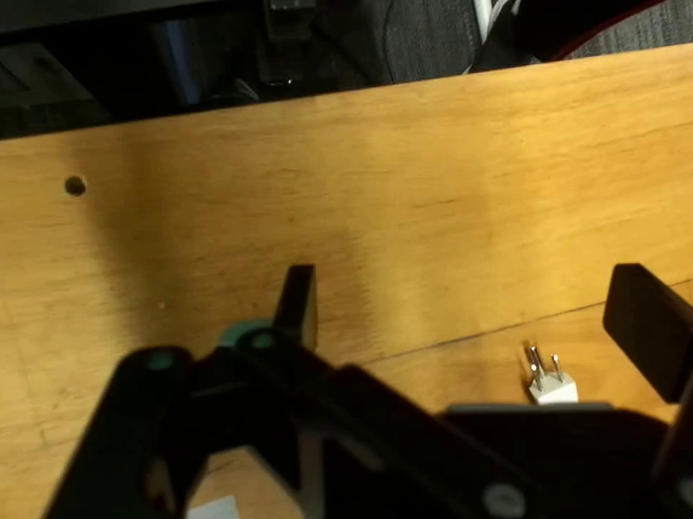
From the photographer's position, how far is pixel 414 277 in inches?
11.20

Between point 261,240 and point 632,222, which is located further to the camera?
point 632,222

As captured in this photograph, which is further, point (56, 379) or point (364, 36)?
point (364, 36)

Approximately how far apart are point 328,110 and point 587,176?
0.497ft

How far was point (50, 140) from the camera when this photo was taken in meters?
0.257

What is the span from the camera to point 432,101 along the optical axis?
0.923 feet

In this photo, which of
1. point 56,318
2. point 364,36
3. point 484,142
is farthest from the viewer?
point 364,36

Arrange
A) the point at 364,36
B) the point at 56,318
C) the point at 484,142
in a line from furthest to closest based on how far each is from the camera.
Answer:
the point at 364,36 → the point at 484,142 → the point at 56,318

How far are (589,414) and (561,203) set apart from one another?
8.98 inches

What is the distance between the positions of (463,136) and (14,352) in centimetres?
24.9

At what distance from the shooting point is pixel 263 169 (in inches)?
10.65

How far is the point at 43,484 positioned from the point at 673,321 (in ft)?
0.932

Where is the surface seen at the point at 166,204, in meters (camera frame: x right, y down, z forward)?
(-0.088, -0.027, 0.265)

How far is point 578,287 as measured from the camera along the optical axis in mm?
299

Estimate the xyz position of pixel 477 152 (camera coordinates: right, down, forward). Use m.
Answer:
(0.072, -0.059, 0.286)

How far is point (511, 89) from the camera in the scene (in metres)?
0.287

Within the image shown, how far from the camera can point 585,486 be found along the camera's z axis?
0.247 feet

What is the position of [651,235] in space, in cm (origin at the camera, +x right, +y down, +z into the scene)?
(18.1, -1.4, 30.4)

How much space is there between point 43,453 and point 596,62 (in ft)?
1.173

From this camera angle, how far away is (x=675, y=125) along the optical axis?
304 millimetres

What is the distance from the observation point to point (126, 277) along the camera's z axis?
0.265 metres

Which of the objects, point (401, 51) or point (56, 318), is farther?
point (401, 51)

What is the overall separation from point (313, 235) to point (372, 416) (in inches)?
7.86
